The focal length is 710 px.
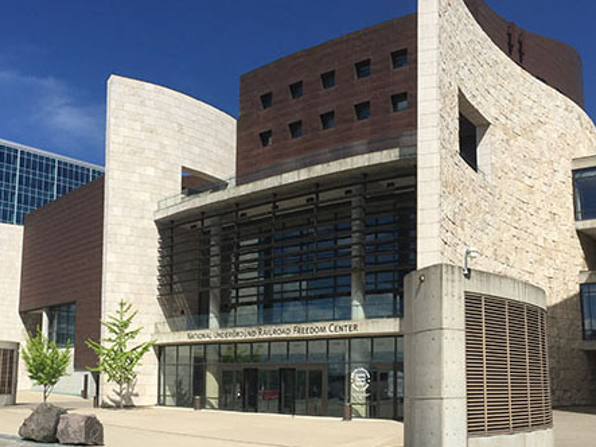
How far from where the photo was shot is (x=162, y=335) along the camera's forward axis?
147ft

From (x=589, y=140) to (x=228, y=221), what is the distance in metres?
26.0

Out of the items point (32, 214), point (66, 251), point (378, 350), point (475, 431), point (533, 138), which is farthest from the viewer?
point (32, 214)

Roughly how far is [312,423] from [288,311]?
7231 millimetres

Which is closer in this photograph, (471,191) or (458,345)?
(458,345)

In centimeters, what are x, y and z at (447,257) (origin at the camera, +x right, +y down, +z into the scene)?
(637, 146, 3069)

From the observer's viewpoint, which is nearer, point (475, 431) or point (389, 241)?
point (475, 431)

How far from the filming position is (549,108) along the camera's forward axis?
149 ft

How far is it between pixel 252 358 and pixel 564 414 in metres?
16.1

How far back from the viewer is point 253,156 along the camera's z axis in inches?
1951

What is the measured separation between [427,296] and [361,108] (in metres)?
27.7

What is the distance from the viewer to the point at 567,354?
42.9 metres

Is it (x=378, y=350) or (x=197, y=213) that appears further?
(x=197, y=213)

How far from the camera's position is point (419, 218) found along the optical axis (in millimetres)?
30249

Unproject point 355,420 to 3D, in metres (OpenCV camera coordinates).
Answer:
(2.59, 8.86, 32.32)

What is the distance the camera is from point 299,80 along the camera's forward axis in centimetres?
4618

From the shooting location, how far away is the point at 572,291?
146ft

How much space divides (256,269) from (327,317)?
19.7 feet

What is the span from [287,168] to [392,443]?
19004 mm

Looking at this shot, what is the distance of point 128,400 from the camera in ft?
144

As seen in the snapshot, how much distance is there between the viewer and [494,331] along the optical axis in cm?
1686

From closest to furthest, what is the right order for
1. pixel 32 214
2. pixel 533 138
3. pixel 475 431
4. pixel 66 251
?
pixel 475 431 → pixel 533 138 → pixel 66 251 → pixel 32 214

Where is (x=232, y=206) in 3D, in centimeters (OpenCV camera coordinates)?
(-397, -101, 4290)
